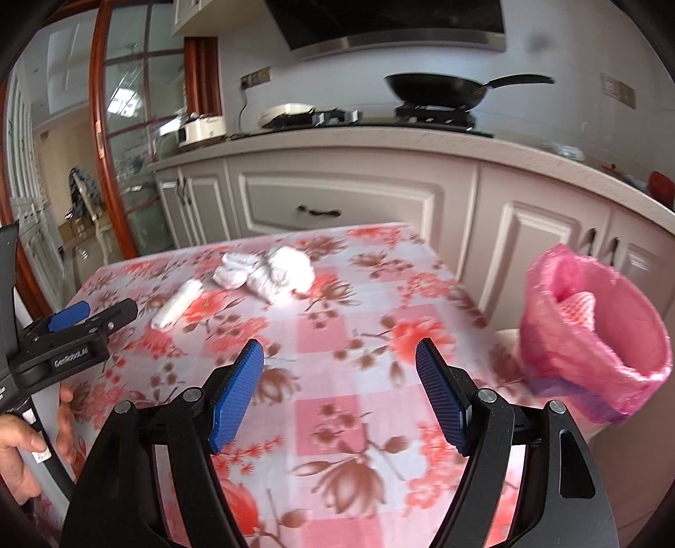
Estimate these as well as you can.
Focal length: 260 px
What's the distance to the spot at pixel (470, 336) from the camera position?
Approximately 26.7 cm.
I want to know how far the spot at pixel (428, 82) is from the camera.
48.8 cm from the camera.
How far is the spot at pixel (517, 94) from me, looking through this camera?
Around 59.7 cm.
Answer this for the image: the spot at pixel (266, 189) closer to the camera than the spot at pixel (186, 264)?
No.
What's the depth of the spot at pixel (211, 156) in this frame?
Its depth is about 73.6 cm.
